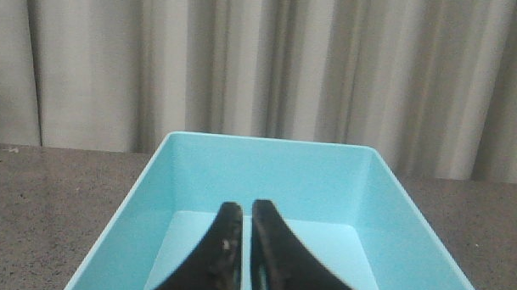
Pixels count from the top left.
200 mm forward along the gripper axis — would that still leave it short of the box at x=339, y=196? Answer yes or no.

Yes

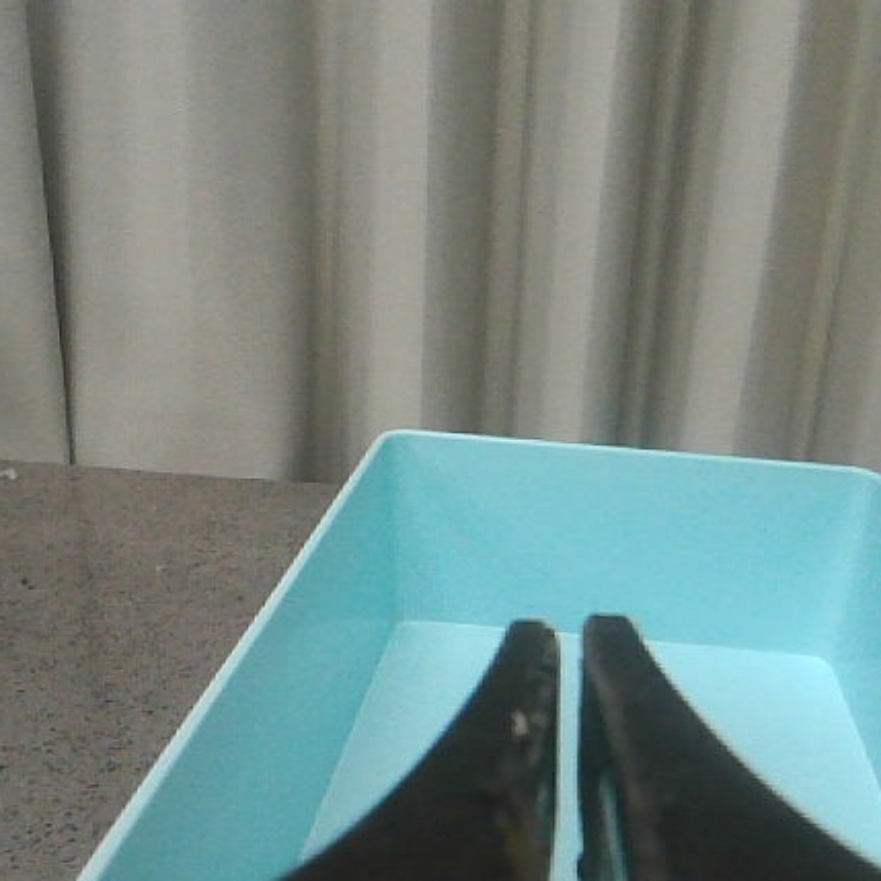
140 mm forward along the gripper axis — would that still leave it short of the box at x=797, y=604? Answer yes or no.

Yes

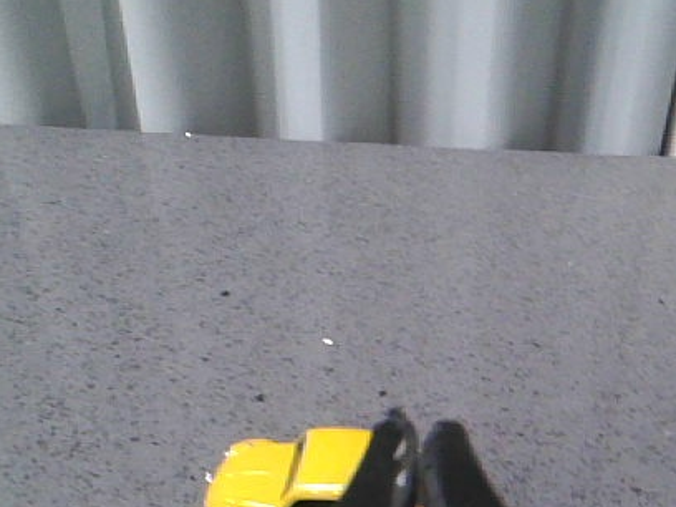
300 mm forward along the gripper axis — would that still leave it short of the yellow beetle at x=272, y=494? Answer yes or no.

No

